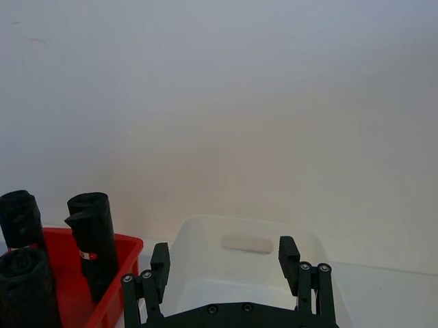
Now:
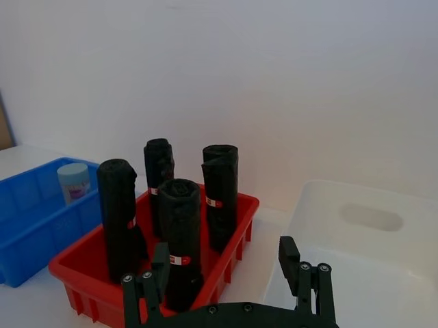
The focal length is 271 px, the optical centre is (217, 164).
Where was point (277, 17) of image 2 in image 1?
[146, 56]
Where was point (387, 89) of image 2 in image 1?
[251, 125]
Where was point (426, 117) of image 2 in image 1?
[285, 150]
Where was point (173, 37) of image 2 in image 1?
[37, 70]
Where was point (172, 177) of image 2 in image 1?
[38, 231]
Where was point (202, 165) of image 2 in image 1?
[68, 220]
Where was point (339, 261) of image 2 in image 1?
[224, 290]
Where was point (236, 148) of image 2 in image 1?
[106, 196]
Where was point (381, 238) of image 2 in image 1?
[258, 262]
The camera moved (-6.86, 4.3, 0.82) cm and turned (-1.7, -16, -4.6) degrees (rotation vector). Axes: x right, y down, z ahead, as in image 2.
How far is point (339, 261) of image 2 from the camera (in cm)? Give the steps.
In image 1: (224, 290)
Lens distortion: small
With the camera's turn undone = (224, 290) rotated by (1.7, 16, 4.6) degrees = (291, 289)
Shift in x = 291 - 339 = -48 px
Pixels from centre = 291 - 217 = 74 px
Depth = (focal length × move right - pixels from centre × move ahead) / shift = (271 × (-6.86) - 74 × 0.82) / (-48) = (-1859.06 - 60.68) / (-48) = -1919.74 / (-48) = 40.0 cm
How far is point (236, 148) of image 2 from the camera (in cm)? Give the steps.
In image 1: (106, 196)
Lens distortion: small
With the camera's turn undone = (106, 196) rotated by (1.7, 16, 4.6) degrees = (186, 180)
Shift in x = 186 - 236 = -50 px
Pixels from centre = 186 - 217 = -31 px
Depth = (focal length × move right - pixels from centre × move ahead) / shift = (271 × (-6.86) - (-31) × 0.82) / (-50) = (-1859.06 - (-25.42)) / (-50) = -1833.64 / (-50) = 36.7 cm
